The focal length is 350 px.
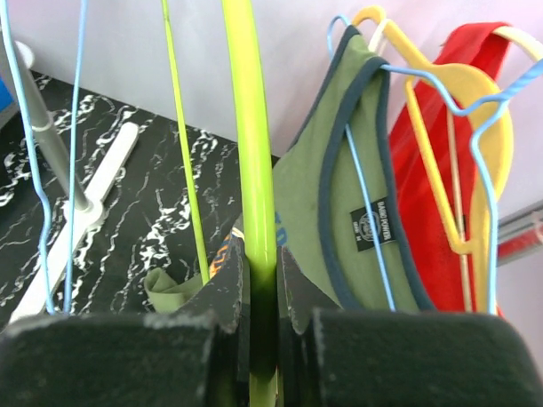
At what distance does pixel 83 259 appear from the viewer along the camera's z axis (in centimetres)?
55.0

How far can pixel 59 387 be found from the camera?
0.03 m

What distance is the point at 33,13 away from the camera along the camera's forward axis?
550 millimetres

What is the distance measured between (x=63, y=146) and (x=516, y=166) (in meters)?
0.68

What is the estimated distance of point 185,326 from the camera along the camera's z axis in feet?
0.13

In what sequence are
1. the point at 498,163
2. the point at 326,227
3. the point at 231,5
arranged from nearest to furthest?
the point at 231,5, the point at 498,163, the point at 326,227

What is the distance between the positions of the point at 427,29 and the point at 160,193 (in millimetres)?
483

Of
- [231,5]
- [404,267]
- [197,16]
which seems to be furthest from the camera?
[197,16]

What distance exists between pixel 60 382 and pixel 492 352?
0.04m

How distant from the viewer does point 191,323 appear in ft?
0.13

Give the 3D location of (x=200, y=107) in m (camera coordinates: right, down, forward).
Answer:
(-0.133, -0.180, 0.651)

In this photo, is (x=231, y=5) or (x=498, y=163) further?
(x=498, y=163)

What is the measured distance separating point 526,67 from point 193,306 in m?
0.53

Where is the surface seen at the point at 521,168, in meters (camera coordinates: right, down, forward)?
(0.424, -0.060, 0.586)

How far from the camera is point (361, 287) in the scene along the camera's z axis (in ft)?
1.02

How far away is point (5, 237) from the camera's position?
1.756 ft

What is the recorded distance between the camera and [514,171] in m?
0.60

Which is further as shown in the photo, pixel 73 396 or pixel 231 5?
pixel 231 5

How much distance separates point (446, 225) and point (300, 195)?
7.23 inches

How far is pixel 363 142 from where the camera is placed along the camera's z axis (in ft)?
1.06

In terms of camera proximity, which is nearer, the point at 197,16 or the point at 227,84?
the point at 197,16

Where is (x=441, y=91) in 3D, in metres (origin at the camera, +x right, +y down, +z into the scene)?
(0.109, -0.072, 0.223)

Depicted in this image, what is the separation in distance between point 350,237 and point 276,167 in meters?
0.15
